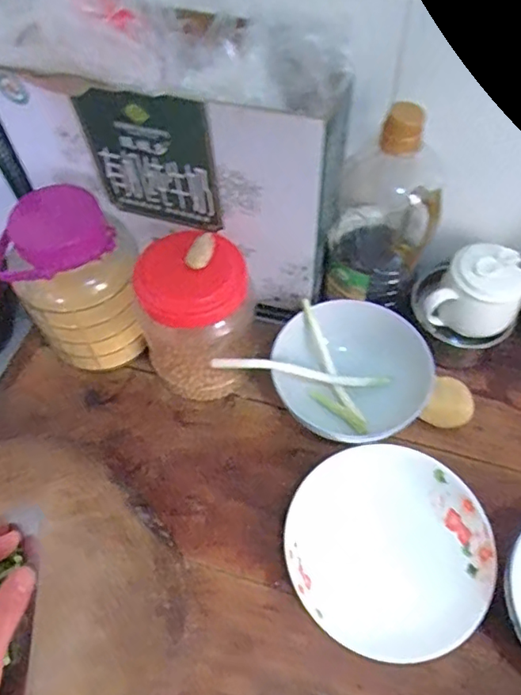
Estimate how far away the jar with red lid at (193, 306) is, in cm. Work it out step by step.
Endpoints: (193, 230), (193, 400)
True size ≈ 19.0 cm
Size in pixels = 400 − 230 = 170 px
Focal length ≈ 560 px
Distance = focal length × true size / size in pixels = 560 × 19.0 / 170 = 62.6 cm
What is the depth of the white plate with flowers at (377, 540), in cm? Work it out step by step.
Endpoints: (390, 443), (390, 663)
True size ≈ 22.0 cm
Size in pixels = 663 − 443 = 220 px
Distance = focal length × true size / size in pixels = 560 × 22.0 / 220 = 56.0 cm
